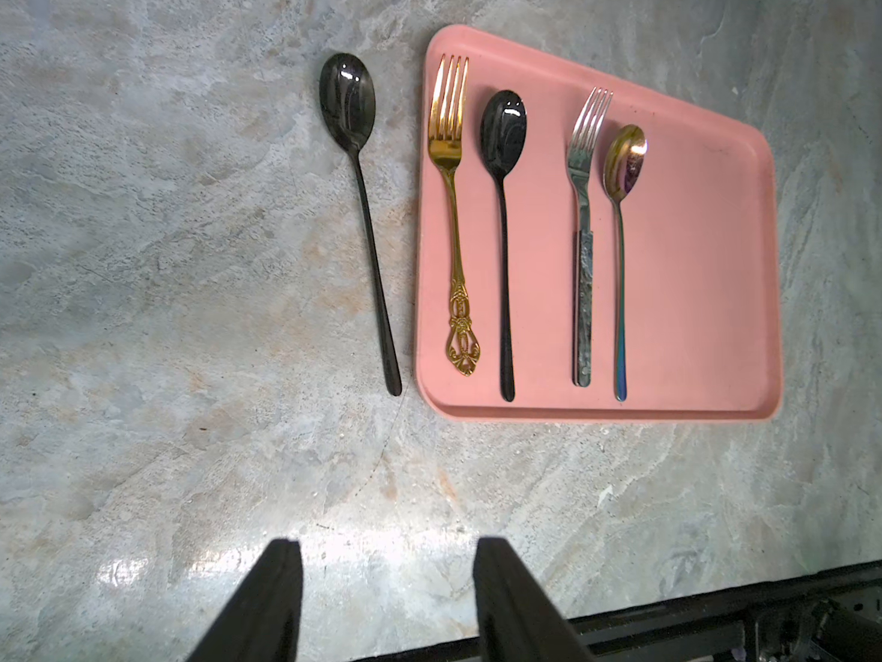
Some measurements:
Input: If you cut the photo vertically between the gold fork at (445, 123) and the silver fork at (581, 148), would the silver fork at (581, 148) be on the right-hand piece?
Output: Yes
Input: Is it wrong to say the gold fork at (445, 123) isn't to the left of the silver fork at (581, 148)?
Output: Yes
